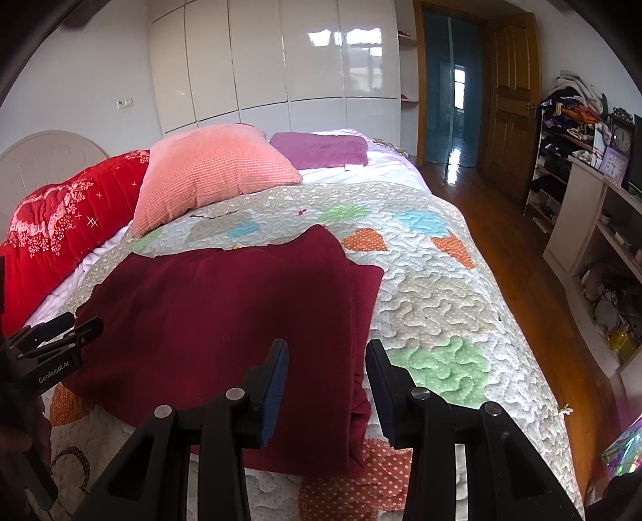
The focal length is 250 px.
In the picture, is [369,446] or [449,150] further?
[449,150]

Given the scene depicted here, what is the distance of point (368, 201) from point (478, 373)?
1.146ft

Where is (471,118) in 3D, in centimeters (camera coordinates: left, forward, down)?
(-175.5, 202.7, -196.9)

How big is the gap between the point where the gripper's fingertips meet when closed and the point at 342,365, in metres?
0.055

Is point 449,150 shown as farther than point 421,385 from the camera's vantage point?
Yes

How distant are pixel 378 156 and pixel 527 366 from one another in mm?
705

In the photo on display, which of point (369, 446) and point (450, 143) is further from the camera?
point (450, 143)

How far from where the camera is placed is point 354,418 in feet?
0.513

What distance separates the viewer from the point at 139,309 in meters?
0.239

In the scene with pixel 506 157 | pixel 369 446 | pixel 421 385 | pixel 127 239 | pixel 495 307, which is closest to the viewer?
pixel 369 446

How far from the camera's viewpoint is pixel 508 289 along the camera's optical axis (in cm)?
101.3

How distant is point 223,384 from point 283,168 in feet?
1.530

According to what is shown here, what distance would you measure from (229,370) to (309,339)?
75 mm

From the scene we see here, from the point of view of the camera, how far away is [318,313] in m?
0.215

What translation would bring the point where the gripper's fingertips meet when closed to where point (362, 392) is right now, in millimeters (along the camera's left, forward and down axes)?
(-28, 37, 42)

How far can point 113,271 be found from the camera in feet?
0.895

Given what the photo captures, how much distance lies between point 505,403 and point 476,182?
2700 millimetres

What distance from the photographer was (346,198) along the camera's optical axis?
1.511ft

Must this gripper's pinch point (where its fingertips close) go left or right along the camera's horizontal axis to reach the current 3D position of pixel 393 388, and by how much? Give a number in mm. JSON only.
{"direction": "right", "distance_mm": 24}

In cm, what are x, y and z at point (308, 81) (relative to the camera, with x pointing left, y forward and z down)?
(10.2, 137.5, -150.7)

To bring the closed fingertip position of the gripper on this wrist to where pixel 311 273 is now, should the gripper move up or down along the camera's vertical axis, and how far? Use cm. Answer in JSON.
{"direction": "up", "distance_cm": 4.9}

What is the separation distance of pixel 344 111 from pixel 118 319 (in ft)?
6.401

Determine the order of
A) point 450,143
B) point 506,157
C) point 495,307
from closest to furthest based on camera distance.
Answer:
1. point 495,307
2. point 506,157
3. point 450,143

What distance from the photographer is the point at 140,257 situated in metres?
0.295

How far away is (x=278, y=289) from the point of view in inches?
9.56

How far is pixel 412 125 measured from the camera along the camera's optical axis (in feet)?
6.522

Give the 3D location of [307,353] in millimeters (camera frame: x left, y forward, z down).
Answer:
(12, 191, 54)
